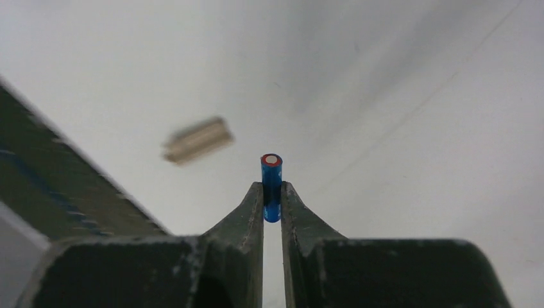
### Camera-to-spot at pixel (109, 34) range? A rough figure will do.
0.22 m.

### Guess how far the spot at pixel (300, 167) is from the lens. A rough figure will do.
0.23 m.

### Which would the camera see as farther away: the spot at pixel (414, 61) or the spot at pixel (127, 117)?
The spot at pixel (127, 117).

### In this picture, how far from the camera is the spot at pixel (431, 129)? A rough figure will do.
0.21 m.

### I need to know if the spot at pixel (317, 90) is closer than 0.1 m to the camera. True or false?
False.

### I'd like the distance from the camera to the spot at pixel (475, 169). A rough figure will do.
0.21 m.

